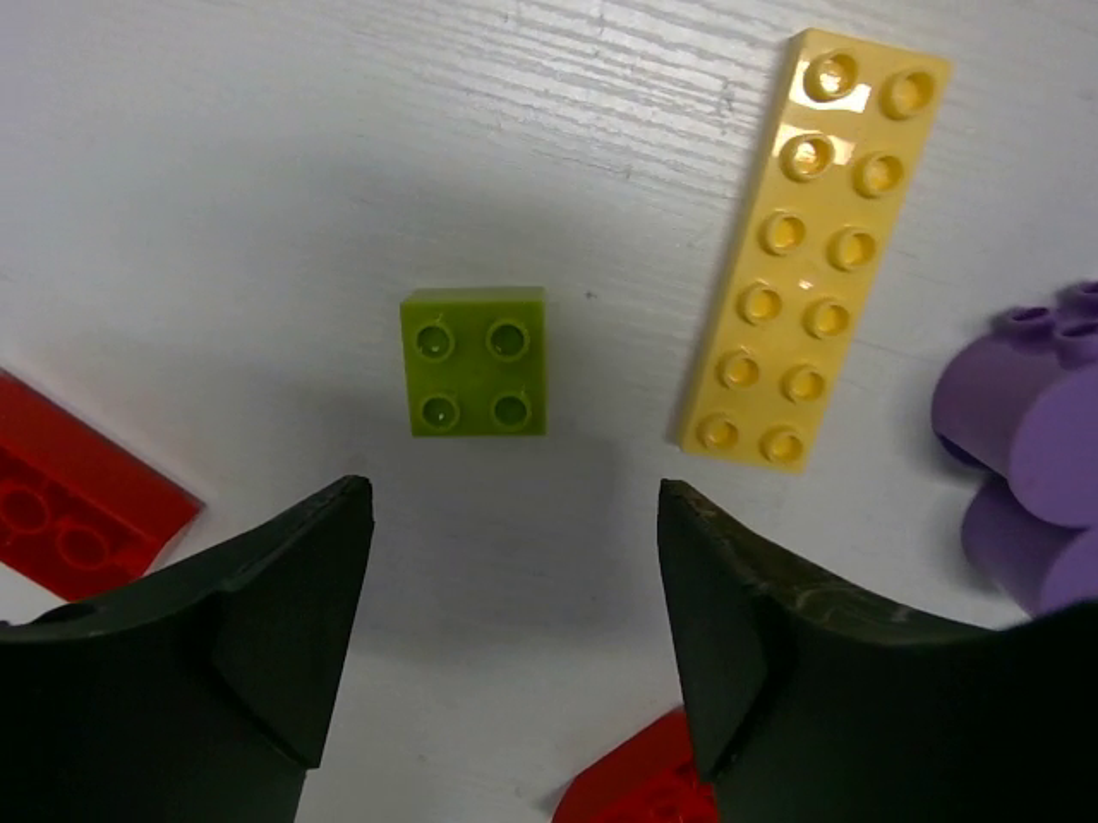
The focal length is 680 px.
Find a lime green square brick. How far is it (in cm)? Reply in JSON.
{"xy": [476, 362], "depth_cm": 15.1}
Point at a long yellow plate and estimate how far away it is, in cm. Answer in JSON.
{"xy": [814, 249], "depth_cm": 15.0}
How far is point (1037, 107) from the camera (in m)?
0.147
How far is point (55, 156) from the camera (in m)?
0.156
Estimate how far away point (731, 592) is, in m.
0.091
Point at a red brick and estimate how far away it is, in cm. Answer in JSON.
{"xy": [69, 498], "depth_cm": 16.3}
